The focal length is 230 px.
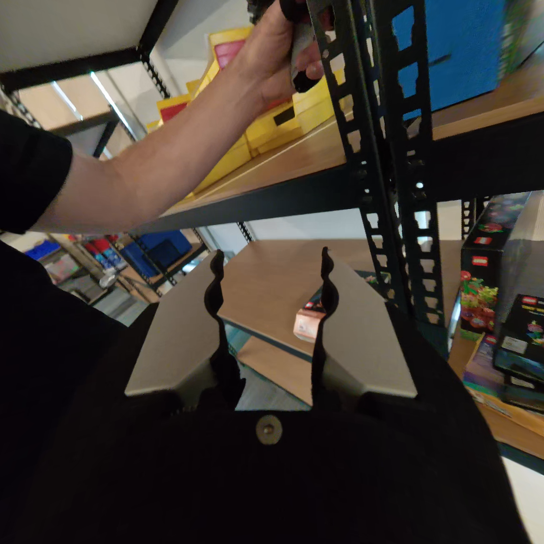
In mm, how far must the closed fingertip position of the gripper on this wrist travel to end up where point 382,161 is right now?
170

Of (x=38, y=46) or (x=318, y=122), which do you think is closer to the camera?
(x=318, y=122)

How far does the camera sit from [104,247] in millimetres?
3086

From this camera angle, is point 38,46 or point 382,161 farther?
point 38,46

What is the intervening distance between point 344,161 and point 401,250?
132 mm

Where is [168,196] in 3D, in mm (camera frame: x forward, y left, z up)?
(374, 170, 124)

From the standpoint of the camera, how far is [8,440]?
141 mm

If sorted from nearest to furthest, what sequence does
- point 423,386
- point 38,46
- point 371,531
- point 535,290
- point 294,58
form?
point 371,531, point 423,386, point 294,58, point 535,290, point 38,46

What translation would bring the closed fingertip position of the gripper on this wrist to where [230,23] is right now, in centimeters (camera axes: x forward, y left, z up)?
(67.2, 15.0, 88.5)

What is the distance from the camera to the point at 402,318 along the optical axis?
84 millimetres

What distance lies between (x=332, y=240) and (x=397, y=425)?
1.171 m

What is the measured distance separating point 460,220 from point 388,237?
0.711m

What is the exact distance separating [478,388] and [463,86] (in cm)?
48.9

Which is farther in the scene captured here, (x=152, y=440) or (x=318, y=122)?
(x=318, y=122)

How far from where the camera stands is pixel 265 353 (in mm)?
1533

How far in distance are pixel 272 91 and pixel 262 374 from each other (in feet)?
4.666

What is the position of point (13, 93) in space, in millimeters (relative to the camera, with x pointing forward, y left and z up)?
(829, 940, 648)

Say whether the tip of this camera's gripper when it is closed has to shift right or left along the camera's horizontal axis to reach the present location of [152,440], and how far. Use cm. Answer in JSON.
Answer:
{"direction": "left", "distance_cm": 2.5}

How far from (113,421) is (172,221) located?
0.688m

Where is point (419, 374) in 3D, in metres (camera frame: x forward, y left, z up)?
(0.065, -0.042, -0.029)

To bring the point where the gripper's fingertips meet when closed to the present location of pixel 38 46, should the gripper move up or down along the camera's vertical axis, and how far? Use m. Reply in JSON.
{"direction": "up", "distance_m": 0.744}

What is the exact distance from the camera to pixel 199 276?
0.346 feet

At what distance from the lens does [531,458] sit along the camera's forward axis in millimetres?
374

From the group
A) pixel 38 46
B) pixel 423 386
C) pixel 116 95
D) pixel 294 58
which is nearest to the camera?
pixel 423 386

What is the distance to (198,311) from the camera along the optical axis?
86mm

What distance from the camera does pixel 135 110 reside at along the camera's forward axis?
4.932 feet

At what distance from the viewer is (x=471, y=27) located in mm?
170
